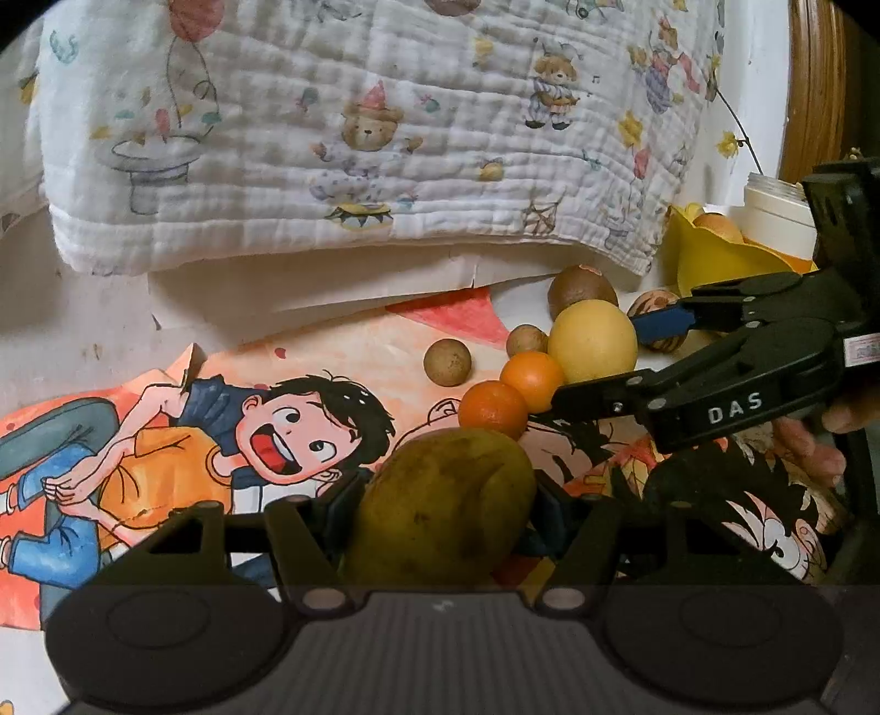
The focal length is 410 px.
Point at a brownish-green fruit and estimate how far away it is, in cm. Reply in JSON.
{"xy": [441, 515], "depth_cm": 11.0}
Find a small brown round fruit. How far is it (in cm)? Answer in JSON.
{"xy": [447, 358], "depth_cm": 22.6}
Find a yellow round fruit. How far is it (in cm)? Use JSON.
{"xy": [594, 344], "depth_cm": 21.4}
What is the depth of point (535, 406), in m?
0.211
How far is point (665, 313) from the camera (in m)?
0.216
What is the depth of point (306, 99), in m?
0.138
